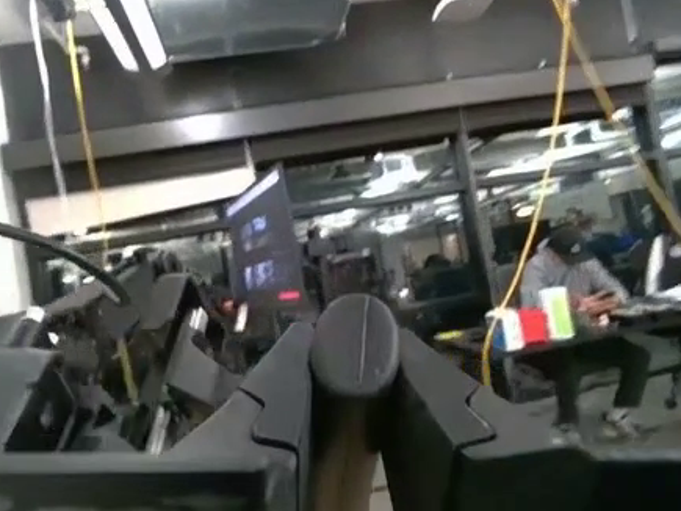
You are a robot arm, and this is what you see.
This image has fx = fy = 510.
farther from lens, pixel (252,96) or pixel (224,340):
pixel (252,96)
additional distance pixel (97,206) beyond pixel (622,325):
0.9 m
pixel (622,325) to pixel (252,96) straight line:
2.6 m
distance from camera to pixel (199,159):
3.5 m
